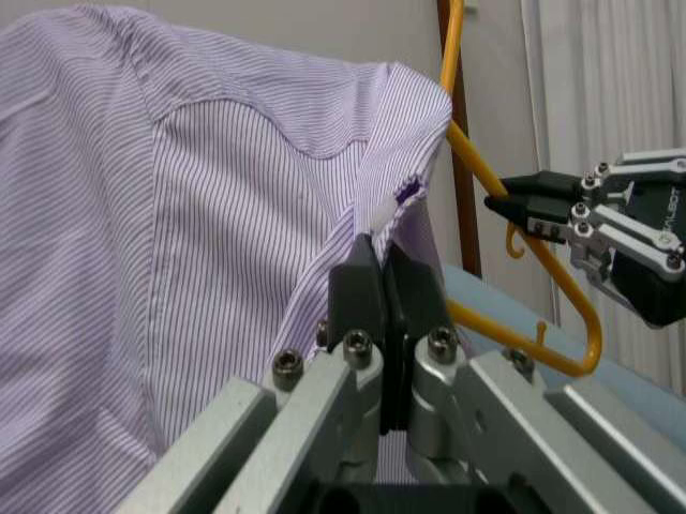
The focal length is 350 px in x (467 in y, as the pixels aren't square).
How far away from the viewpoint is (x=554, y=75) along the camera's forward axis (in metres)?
1.125

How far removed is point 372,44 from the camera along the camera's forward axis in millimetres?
905

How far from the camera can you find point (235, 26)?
0.743 meters

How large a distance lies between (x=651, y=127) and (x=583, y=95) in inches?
8.06

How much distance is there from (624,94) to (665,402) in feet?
2.513

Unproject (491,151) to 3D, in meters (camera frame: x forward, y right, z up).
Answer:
(1.107, 0.482, 0.258)

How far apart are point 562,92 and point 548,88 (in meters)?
0.045

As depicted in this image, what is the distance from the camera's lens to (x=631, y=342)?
1067 millimetres

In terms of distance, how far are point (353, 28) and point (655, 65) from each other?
76.0cm

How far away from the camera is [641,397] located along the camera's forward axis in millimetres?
480

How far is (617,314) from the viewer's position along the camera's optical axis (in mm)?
1084

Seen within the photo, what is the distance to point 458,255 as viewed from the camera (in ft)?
3.360

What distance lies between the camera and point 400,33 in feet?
3.109

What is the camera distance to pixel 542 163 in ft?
3.942

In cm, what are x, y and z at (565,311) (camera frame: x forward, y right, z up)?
(116.9, 76.2, -13.3)

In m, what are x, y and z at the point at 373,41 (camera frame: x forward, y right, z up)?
(0.907, 0.086, 0.429)

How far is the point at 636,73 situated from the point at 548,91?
0.887 feet

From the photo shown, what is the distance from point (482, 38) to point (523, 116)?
0.815 feet
